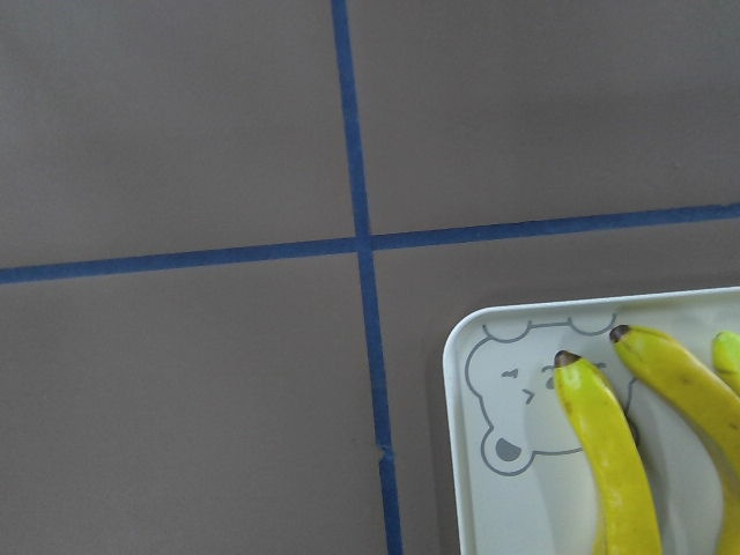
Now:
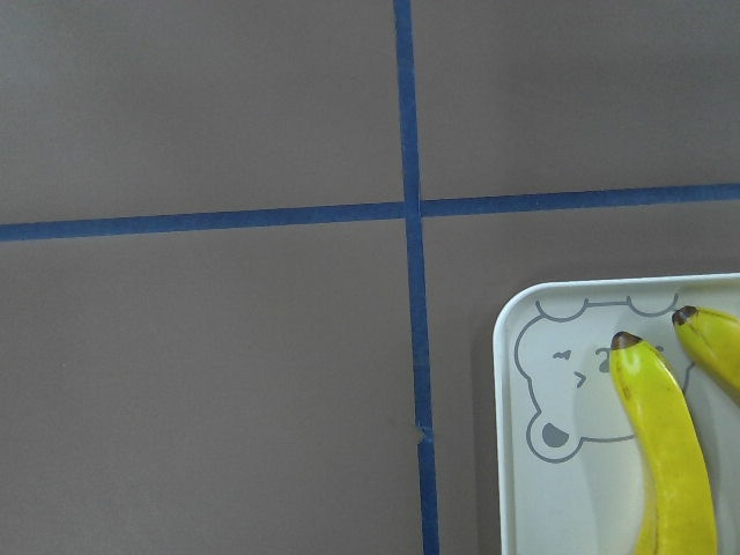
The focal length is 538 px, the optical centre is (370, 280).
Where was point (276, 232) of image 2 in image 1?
[239, 270]
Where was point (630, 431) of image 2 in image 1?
[578, 444]
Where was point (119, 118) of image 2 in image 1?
[92, 171]
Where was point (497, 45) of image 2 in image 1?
[435, 91]
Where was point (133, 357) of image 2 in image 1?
[109, 391]
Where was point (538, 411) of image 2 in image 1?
[490, 427]
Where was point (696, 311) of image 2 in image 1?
[629, 329]
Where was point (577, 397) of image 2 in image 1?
[527, 412]
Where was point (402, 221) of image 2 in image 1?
[355, 255]
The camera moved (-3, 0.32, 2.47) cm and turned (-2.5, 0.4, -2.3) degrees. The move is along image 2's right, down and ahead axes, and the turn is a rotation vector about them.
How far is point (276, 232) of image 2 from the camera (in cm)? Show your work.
Same point in image 1: (239, 270)
Lens distortion: small
With the camera's turn undone = (239, 270) rotated by (2.5, -0.4, 2.3) degrees = (236, 241)
Disparity in x = 236 - 276 = -40 px
Pixels from centre = 236 - 370 = -134 px
Depth = (focal length * move right - pixels from centre * move ahead) / disparity = (538 * (-3) - (-134) * 2.47) / (-40) = (-1614 - (-330.98)) / (-40) = -1283.02 / (-40) = 32.1 cm
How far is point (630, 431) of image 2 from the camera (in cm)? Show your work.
Same point in image 1: (578, 444)
Lens distortion: small
With the camera's turn undone = (578, 444) rotated by (2.5, -0.4, 2.3) degrees = (565, 426)
Disparity in x = 565 - 630 = -65 px
Pixels from centre = 565 - 370 = 195 px
Depth = (focal length * move right - pixels from centre * move ahead) / disparity = (538 * (-3) - 195 * 2.47) / (-65) = (-1614 - 481.65) / (-65) = -2095.65 / (-65) = 32.2 cm
